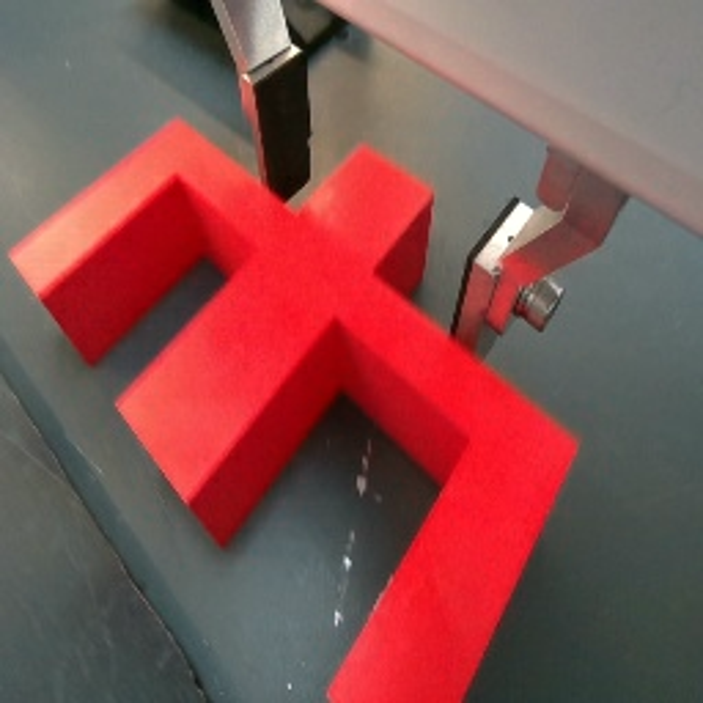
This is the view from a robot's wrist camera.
* **viewer distance to the spot at (215, 630):** 4.5 inches
* **greater camera distance (the spot at (462, 127), the spot at (503, 506)):** the spot at (462, 127)
* **measured depth of the spot at (306, 97):** 5.9 inches
* **depth margin the spot at (621, 270) over the spot at (278, 611):** 1.7 inches
* **the spot at (583, 286) distance from viewpoint:** 6.1 inches
* **Distance (the spot at (215, 630), the spot at (462, 127)):** 7.1 inches
